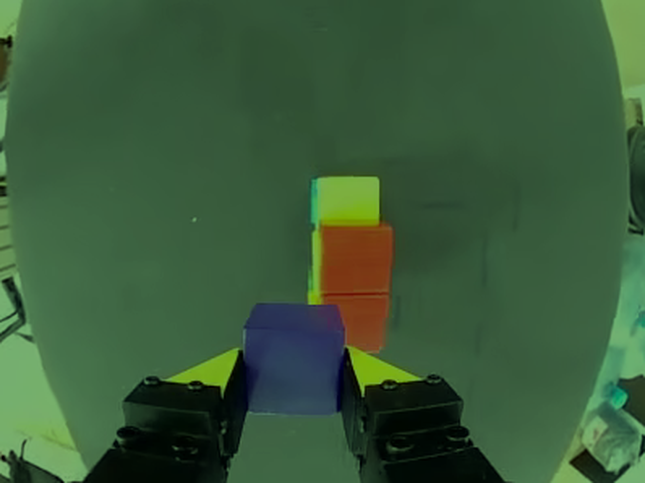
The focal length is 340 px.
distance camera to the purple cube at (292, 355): 9.3 cm
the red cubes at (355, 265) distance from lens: 14.6 cm
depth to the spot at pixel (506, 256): 27.1 cm
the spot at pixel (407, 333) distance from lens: 28.0 cm
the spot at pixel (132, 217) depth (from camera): 25.3 cm
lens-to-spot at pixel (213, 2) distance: 22.2 cm
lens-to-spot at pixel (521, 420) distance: 31.1 cm
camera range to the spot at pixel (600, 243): 27.3 cm
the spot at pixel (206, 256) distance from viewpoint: 26.1 cm
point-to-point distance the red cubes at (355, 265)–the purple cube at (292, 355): 6.2 cm
